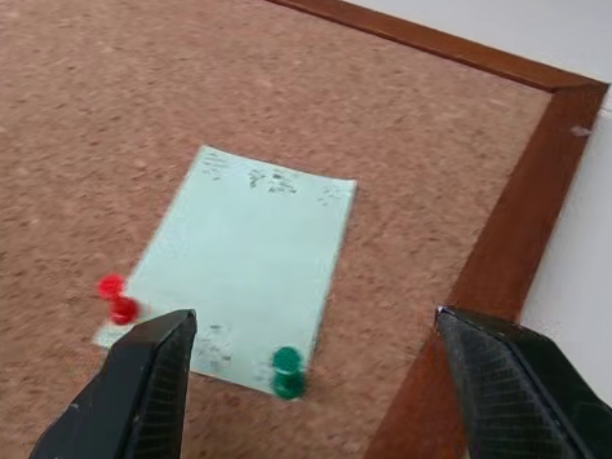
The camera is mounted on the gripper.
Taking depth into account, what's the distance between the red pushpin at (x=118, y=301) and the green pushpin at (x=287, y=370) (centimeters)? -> That's roughly 4.4 centimeters.
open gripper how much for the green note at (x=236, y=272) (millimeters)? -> 51 millimeters or so.
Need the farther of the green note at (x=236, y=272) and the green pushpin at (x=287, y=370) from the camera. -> The farther one is the green note.
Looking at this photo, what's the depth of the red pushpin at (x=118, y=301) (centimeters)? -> Approximately 12.2 centimeters.
